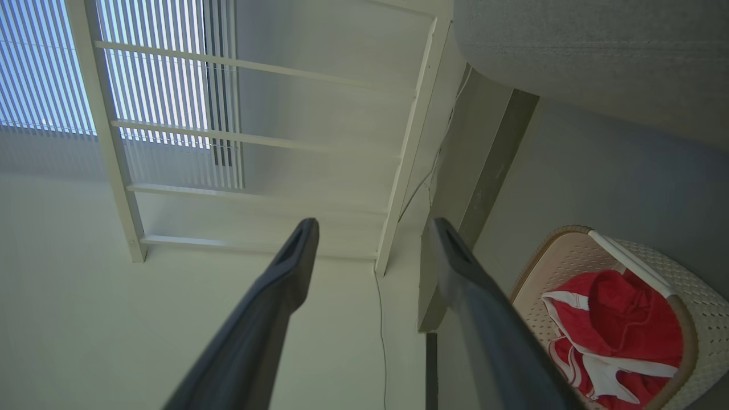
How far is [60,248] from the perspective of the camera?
893mm

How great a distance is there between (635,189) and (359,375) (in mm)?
935

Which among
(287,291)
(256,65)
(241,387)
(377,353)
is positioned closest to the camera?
(241,387)

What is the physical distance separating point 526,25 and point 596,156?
15.12 inches

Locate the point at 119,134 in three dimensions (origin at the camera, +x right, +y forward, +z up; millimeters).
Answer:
(-680, 752, 193)

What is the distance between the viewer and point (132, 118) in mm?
753

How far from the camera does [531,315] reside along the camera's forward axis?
0.49m

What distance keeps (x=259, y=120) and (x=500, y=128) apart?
0.77 m

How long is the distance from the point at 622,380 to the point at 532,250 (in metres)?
0.30

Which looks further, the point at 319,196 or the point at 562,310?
the point at 319,196

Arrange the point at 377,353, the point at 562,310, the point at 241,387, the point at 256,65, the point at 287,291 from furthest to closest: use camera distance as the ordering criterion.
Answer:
the point at 377,353 > the point at 256,65 > the point at 562,310 > the point at 287,291 > the point at 241,387

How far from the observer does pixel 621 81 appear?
0.17m

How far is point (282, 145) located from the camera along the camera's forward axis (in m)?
0.79

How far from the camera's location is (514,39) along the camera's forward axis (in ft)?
0.84

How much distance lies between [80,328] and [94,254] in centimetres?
23.7

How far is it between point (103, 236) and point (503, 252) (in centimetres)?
128.1

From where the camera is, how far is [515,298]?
1.550 ft

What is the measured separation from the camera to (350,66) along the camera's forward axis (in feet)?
3.02

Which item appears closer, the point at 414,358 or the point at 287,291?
the point at 287,291

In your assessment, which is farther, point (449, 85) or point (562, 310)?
point (449, 85)

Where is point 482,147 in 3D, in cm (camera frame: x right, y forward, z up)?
(31.8, 74.3, 14.9)

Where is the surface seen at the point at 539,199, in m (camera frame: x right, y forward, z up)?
(0.393, 0.614, 0.010)

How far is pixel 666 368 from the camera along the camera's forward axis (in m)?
0.31
